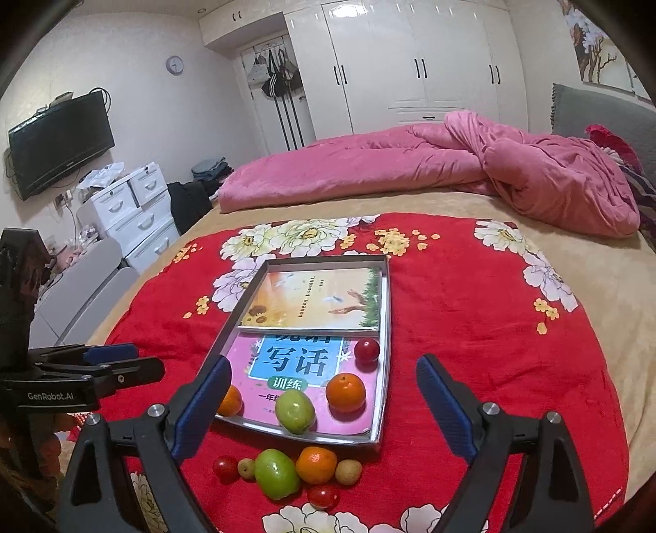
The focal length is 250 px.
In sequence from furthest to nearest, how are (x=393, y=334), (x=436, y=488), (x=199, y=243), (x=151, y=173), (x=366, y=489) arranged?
(x=151, y=173)
(x=199, y=243)
(x=393, y=334)
(x=366, y=489)
(x=436, y=488)

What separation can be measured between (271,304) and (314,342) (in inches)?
4.18

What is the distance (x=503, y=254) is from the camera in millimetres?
358

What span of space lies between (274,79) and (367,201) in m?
3.005

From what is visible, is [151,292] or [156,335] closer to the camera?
[156,335]

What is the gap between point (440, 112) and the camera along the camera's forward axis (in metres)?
1.860

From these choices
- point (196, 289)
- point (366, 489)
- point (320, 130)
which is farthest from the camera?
point (320, 130)

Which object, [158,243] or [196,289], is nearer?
[196,289]

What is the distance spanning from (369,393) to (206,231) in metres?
0.730

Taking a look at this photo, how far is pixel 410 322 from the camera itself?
0.319 meters

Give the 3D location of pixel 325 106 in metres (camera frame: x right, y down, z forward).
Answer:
(0.005, -1.846, 2.091)

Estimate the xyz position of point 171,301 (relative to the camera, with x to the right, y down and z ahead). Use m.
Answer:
(-0.319, 0.030, 0.453)

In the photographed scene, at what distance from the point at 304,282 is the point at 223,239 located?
32.2 cm

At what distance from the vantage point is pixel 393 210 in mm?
603

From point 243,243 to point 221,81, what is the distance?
303.1 cm

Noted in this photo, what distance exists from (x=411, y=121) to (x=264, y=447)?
2.730m

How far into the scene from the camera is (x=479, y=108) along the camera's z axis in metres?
1.687

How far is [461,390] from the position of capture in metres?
0.080

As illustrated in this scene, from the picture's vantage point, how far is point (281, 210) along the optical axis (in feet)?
2.459

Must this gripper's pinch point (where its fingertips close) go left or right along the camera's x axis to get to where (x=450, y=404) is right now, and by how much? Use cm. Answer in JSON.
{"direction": "right", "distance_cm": 4.4}

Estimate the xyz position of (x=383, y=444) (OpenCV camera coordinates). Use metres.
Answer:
(0.057, 0.154, 0.208)

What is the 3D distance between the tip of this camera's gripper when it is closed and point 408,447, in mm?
158

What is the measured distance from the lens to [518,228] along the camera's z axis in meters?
0.442

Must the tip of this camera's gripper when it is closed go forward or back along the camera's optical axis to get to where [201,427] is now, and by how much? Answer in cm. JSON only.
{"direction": "back", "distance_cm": 5.3}

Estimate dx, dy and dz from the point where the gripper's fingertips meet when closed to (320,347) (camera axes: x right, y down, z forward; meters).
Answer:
(-0.007, 0.041, 0.191)

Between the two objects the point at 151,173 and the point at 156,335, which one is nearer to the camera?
the point at 156,335

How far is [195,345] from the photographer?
1.180ft
